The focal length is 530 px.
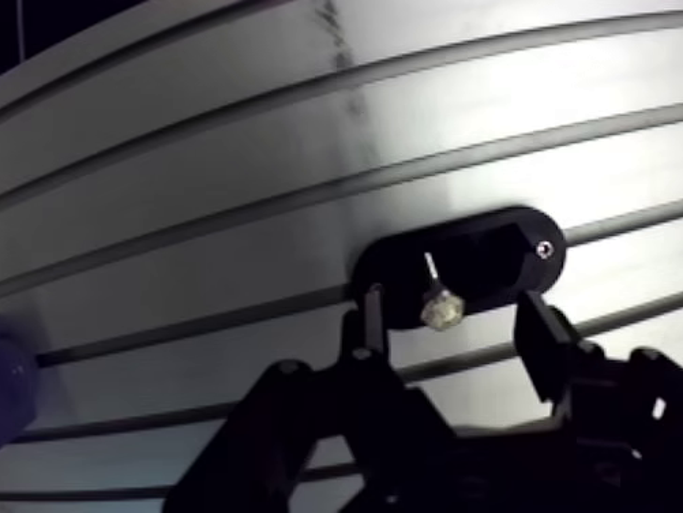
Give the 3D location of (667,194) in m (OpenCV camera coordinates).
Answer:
(0.168, -0.033, 0.232)

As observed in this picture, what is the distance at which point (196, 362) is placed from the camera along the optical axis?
27.2cm

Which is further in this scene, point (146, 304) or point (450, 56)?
point (146, 304)

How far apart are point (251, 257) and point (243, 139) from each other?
0.058 metres

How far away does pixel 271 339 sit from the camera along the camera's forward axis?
26.6 cm

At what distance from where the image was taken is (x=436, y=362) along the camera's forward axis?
0.265m

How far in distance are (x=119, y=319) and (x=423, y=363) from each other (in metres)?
0.167

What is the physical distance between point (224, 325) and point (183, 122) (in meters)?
0.108

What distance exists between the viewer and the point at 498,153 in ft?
0.799

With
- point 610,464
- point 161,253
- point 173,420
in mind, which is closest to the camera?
point 610,464

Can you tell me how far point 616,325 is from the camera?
253 millimetres

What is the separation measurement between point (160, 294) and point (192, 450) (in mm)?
96

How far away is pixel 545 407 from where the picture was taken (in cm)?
25.9

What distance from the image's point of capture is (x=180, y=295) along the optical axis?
0.870 feet

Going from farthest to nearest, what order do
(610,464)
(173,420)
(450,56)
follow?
(173,420), (450,56), (610,464)

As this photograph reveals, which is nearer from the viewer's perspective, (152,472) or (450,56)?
(450,56)

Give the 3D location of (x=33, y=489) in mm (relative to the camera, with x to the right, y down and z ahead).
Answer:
(-227, 169, 307)

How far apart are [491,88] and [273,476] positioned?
19.9 cm

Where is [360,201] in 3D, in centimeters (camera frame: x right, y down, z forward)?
(0.9, -2.6, 24.8)

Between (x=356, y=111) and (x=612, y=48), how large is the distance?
0.439 ft

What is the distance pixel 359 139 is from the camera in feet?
0.793

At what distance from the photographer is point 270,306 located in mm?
268

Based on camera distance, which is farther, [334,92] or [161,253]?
[161,253]
